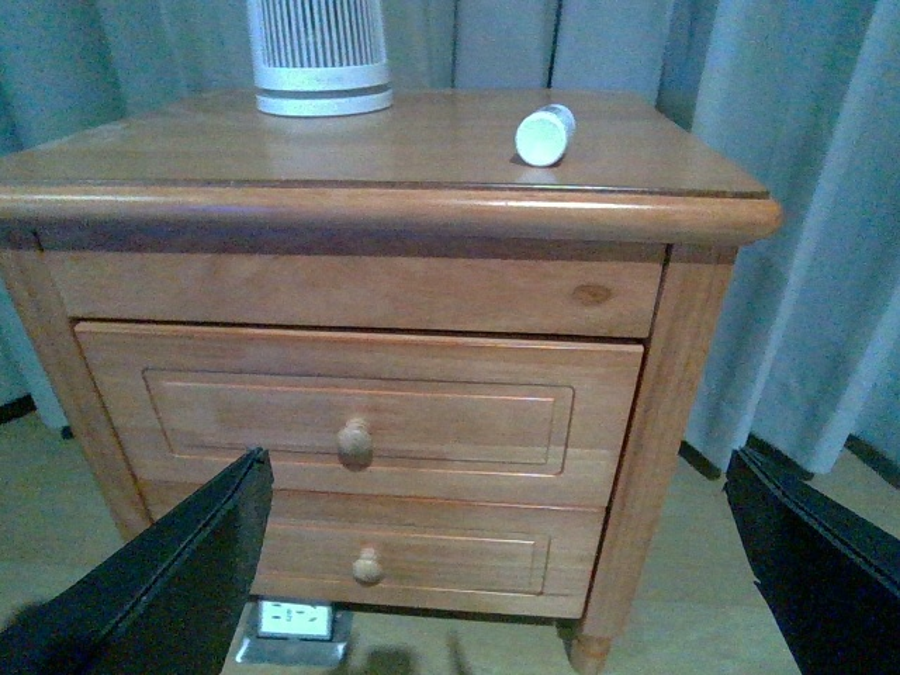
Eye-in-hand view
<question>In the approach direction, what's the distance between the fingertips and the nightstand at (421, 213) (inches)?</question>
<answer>8.7 inches</answer>
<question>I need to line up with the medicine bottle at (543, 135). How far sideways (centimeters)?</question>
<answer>4.5 centimeters to the right</answer>
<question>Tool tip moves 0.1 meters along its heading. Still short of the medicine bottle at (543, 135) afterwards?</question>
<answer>yes</answer>
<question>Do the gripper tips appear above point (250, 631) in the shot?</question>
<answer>yes</answer>
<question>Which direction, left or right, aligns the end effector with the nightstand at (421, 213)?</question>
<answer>left</answer>
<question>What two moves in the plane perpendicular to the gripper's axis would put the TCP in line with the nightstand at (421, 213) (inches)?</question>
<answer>1.0 inches to the left, then 0.8 inches down</answer>
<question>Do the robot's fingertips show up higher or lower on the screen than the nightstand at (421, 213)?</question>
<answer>lower</answer>
